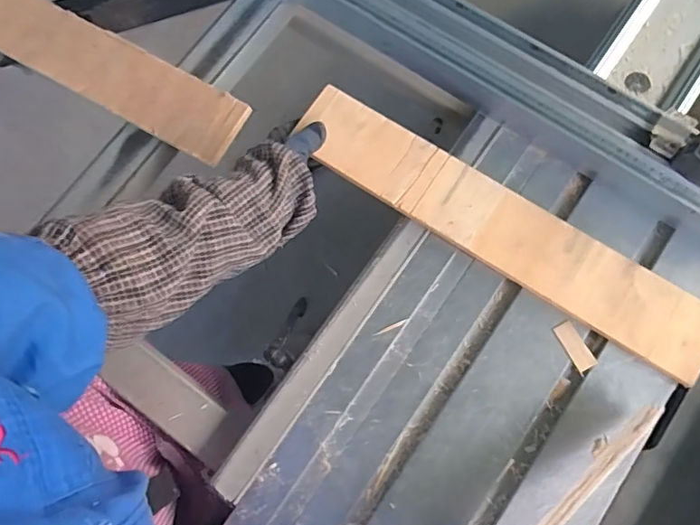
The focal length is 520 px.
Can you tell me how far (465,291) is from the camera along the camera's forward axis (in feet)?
1.92

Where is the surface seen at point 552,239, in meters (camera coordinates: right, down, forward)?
(0.229, -0.025, 0.579)

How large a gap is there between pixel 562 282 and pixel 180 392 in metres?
0.45

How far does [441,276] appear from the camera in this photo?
590mm

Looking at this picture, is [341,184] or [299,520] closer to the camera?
[299,520]

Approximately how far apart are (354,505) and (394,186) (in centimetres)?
35.1

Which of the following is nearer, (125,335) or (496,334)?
(125,335)

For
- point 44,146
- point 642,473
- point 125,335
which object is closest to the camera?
point 125,335

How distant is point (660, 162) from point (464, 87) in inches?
9.21

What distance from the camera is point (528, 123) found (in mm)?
620

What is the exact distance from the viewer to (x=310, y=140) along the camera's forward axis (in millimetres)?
607

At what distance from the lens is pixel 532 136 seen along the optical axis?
62.1 cm

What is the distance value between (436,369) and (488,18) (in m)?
0.41

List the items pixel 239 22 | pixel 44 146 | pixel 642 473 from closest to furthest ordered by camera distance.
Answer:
1. pixel 642 473
2. pixel 239 22
3. pixel 44 146

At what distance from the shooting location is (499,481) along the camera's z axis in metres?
0.54

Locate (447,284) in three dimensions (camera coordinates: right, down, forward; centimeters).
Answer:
(11.2, 2.5, 58.8)

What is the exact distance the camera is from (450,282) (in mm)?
588

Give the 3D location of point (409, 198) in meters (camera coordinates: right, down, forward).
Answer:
(0.069, -0.074, 0.599)

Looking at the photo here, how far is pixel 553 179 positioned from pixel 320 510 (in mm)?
457

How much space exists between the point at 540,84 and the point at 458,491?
448 millimetres

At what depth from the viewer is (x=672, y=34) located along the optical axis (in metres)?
0.76

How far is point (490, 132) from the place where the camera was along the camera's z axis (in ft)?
2.07
